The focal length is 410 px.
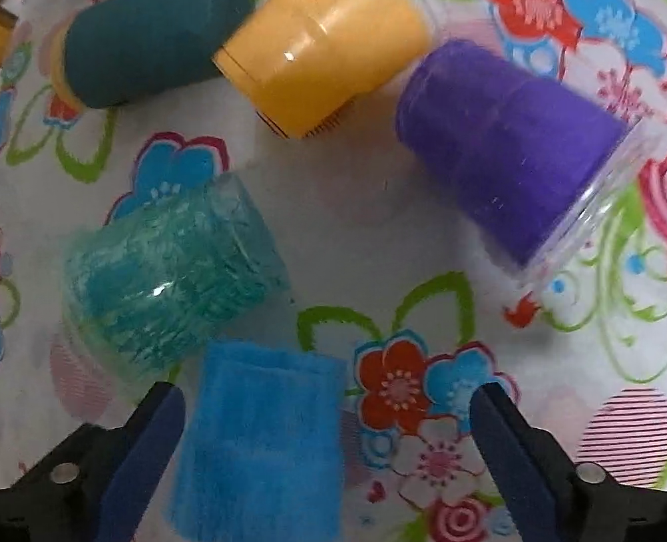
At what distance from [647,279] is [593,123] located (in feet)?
0.315

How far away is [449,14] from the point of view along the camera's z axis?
0.587ft

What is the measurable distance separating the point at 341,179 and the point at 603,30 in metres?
0.173

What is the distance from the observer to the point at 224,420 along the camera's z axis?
12.5cm

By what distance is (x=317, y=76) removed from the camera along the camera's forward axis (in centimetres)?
14.3

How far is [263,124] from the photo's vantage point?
193mm

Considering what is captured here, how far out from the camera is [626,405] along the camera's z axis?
143 millimetres

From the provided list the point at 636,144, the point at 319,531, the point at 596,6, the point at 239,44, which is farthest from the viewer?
the point at 596,6

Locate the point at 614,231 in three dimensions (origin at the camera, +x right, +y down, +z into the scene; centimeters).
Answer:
(12.7, -1.8, 15.3)

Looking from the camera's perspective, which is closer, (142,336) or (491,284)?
(142,336)

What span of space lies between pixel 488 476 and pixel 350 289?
104 millimetres

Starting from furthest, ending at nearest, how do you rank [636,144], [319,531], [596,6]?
[596,6]
[319,531]
[636,144]

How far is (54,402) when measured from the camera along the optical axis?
20.7 centimetres

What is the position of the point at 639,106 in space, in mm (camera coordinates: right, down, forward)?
(156, -85, 153)

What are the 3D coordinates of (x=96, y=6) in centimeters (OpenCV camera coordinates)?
(-13.1, -14.9, 16.6)

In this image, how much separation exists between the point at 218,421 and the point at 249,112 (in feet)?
0.489

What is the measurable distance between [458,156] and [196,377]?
151 mm

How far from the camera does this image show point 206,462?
0.389ft

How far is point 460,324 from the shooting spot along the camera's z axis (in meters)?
0.165

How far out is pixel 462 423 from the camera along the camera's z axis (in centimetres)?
16.0

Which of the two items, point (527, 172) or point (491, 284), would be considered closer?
point (527, 172)

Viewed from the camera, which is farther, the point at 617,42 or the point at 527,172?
the point at 617,42

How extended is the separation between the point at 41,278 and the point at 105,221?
6.8 cm
